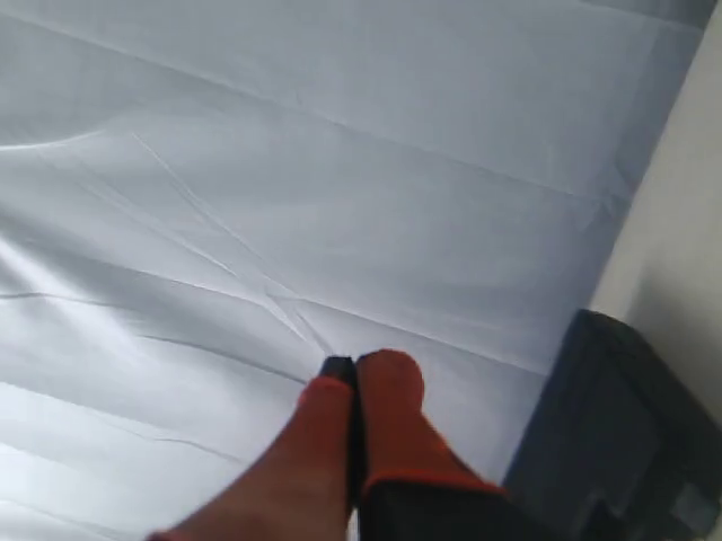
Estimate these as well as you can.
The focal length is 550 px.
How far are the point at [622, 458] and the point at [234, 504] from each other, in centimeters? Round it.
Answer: 41 cm
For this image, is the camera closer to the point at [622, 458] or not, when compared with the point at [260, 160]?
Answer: yes
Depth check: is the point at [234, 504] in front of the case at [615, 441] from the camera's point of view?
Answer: yes
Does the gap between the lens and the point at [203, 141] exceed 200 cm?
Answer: no
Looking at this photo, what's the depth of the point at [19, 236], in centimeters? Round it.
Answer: 76 cm
